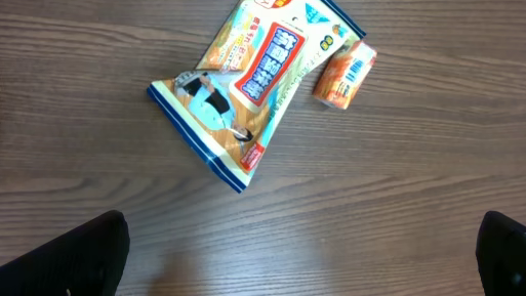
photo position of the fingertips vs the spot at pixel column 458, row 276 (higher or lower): higher
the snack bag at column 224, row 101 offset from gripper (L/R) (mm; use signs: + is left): 71
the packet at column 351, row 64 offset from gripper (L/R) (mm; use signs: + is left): -58
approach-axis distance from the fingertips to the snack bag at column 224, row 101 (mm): 229
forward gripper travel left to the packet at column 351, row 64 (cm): 27.2
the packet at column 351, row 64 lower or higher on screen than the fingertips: higher
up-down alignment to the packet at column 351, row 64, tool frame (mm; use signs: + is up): -38
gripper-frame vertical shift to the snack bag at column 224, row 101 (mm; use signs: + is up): -63
